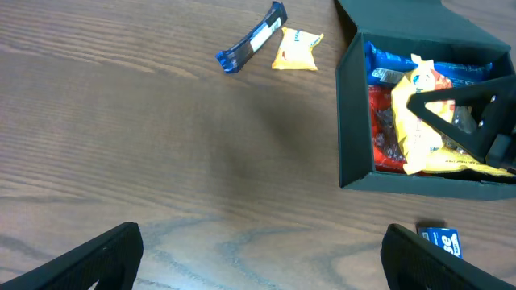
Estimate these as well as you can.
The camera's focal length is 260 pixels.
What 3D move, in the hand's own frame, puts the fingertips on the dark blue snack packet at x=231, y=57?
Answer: 3.8 cm left; 2.3 cm up; 30.0 cm forward
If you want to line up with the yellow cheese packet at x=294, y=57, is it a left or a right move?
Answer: right
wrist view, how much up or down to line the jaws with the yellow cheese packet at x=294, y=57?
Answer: 2.2 cm up
